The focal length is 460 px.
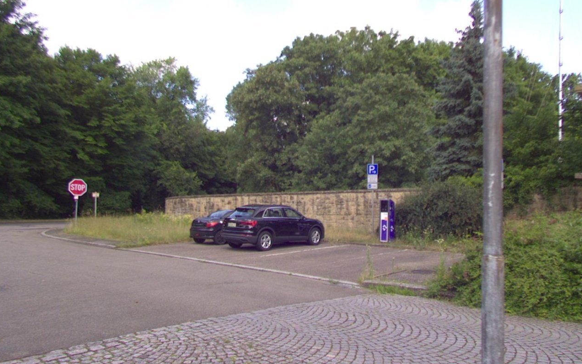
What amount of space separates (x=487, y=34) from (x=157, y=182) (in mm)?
66186

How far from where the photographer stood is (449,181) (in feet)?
63.9

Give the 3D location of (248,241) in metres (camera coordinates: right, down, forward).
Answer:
(-1.46, 1.99, 15.71)

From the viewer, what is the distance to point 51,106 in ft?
130

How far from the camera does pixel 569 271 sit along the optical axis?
704cm

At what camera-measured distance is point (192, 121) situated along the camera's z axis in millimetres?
69393

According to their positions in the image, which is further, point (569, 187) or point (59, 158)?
point (59, 158)

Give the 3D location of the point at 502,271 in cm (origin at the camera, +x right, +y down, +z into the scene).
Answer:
(361, 147, 769)

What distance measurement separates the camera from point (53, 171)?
4278 centimetres

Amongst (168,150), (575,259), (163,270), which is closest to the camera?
(575,259)

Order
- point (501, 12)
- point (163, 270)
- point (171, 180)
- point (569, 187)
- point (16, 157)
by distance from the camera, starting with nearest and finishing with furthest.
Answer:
point (501, 12)
point (163, 270)
point (569, 187)
point (16, 157)
point (171, 180)

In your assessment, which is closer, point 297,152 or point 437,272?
point 437,272

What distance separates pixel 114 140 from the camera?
160 ft

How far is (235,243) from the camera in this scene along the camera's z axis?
16.3m

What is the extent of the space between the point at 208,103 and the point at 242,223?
54.4 meters

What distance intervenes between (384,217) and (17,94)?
3092 centimetres

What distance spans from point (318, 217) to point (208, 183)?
56863 mm

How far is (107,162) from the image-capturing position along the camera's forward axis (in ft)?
158

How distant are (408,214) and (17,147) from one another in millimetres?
32240

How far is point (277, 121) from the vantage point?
50.0 metres

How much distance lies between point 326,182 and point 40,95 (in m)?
24.7

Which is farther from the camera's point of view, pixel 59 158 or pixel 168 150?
pixel 168 150

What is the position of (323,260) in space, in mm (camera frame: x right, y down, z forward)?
(967, 2286, 13622)
